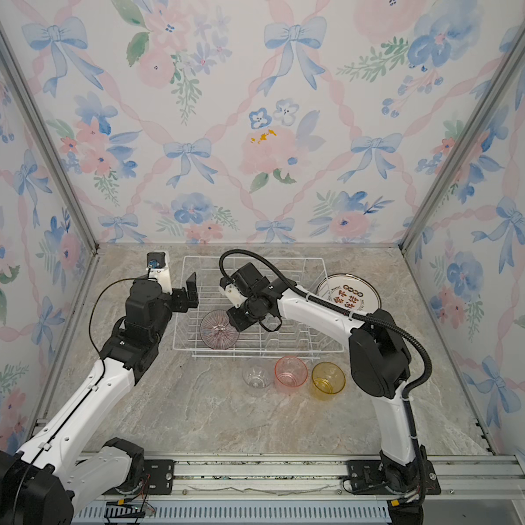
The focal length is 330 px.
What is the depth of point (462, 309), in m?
0.97
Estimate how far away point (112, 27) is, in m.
0.75
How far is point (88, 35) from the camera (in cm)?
76.2
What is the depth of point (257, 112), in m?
0.90
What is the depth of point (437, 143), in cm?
96.2
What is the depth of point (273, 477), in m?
0.77
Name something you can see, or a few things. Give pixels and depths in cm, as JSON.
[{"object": "pink glass cup", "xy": [290, 376], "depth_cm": 90.6}]
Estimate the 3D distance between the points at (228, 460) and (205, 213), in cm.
76.9
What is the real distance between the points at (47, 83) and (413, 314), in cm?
123.1
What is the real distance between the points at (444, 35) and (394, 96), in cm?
14.9
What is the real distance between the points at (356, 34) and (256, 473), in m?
1.06
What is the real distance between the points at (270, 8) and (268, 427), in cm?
98.7
